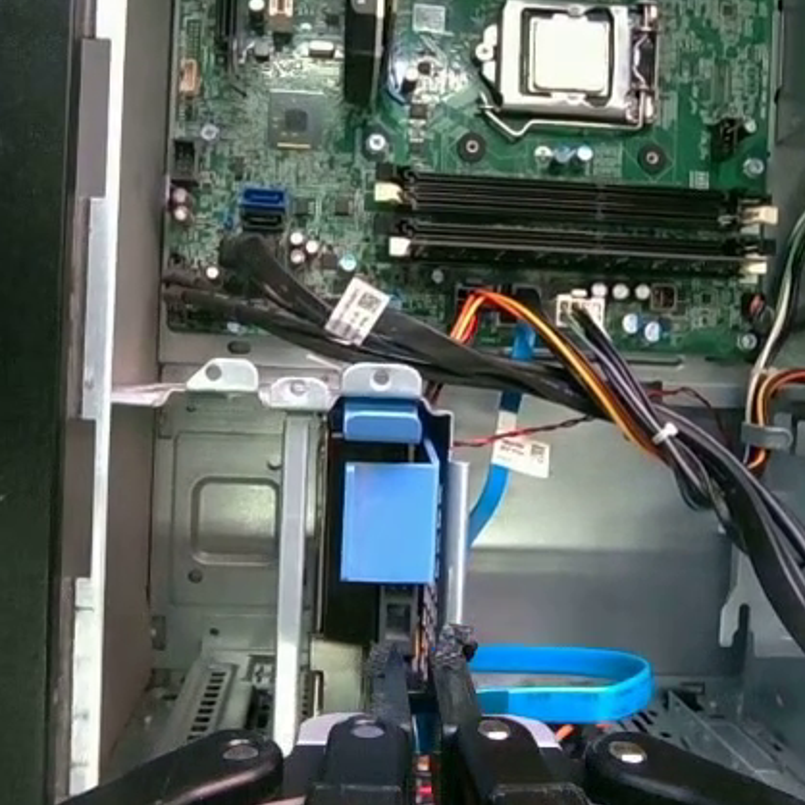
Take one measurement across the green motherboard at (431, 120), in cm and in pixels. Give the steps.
Physical size ≈ 24.4 cm
Edge pixels: (174, 111), (768, 133)
Size in the image = √((768 - 174)² + (133 - 111)²) = 594 px
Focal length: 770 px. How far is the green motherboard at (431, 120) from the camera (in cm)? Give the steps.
Distance from the camera = focal length × physical size / size in the image = 770 × 24.4 / 594 = 31.6 cm
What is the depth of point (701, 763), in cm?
10.5
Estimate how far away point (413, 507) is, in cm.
16.8
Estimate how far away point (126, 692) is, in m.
0.258
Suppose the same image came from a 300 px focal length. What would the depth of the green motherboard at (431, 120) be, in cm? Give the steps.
Distance from the camera = focal length × physical size / size in the image = 300 × 24.4 / 594 = 12.3 cm
